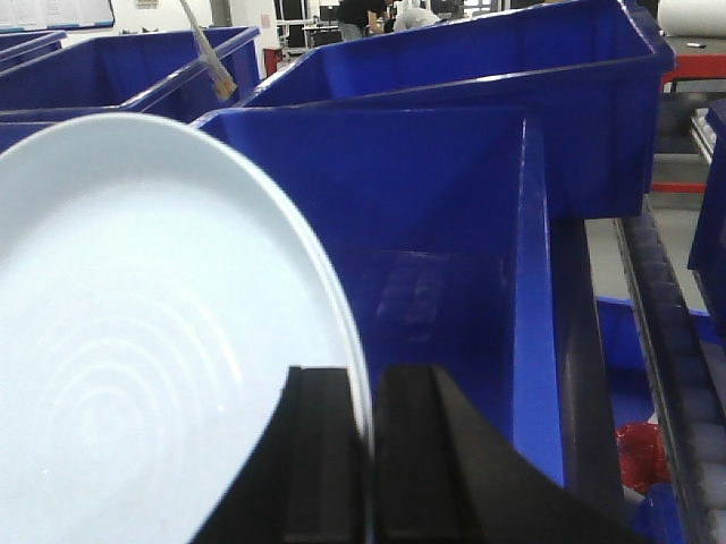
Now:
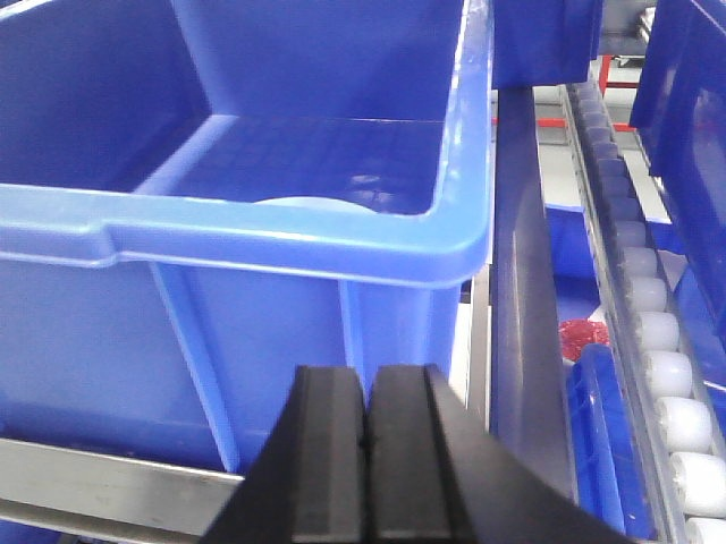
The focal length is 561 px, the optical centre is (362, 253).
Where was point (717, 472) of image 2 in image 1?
out of view
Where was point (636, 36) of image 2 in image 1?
[687, 135]
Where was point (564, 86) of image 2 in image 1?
[617, 217]
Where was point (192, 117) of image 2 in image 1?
hidden
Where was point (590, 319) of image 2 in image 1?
[650, 421]
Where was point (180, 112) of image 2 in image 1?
hidden
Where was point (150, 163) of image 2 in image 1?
hidden
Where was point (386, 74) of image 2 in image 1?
[437, 212]
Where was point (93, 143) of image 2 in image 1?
hidden
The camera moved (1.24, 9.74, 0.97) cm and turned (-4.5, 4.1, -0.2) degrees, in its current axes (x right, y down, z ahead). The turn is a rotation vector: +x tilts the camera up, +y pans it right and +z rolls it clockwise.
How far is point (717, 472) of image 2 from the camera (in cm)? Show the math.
Match in image 1: out of view, so can't triangulate
Depth: about 27.5 cm
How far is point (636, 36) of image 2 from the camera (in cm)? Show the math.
Match in image 1: (687, 135)
Lens distortion: small
Without the rotation = (687, 135) rotated by (4.5, -4.1, 0.2) degrees = (642, 95)
Shift in y = 95 - 36 = 59 px
Pixels from centre = 95 - 253 = -158 px
Depth = (focal length * move down - pixels from centre * move ahead) / shift = (561 * 9.74 - (-158) * 0.97) / 59 = (5464.14 - (-153.26)) / 59 = 5617.4 / 59 = 95.2 cm
